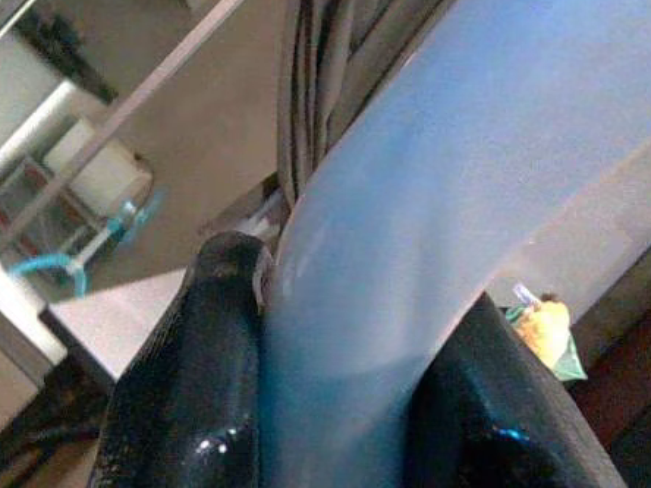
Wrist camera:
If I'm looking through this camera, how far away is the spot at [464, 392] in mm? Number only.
63
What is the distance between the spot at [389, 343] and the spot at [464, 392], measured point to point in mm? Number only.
9
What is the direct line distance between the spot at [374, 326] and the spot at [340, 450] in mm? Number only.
18
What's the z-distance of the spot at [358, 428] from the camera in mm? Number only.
71
